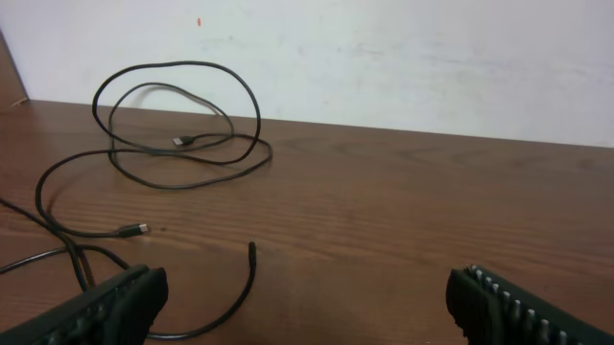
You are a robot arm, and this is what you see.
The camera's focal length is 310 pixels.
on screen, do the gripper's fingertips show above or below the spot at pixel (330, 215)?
below
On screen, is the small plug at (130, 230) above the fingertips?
yes
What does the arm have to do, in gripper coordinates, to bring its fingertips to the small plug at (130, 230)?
left 19 cm, then down 12 cm, then forward 19 cm
